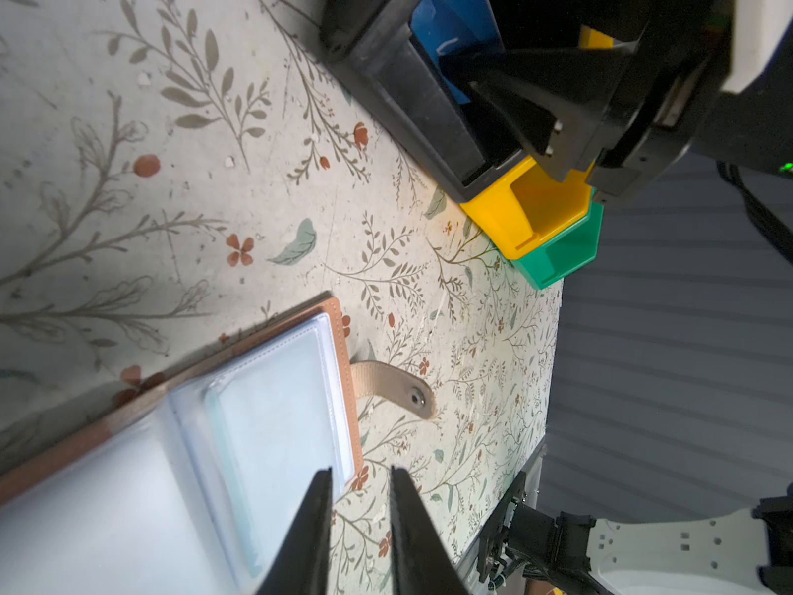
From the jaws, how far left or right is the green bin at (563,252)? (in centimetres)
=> Right 23.3cm
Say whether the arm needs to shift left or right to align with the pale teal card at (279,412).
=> Left
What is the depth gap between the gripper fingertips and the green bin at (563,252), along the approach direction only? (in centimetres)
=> About 29.8cm
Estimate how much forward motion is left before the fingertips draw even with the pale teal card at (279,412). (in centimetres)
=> About 3.9cm
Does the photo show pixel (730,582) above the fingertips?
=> No
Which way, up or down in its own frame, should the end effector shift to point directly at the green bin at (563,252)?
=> Down
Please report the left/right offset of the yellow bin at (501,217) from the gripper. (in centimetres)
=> Right 10.4cm
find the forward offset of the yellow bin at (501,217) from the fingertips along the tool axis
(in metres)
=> About 0.180m
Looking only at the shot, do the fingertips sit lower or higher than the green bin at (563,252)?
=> Lower
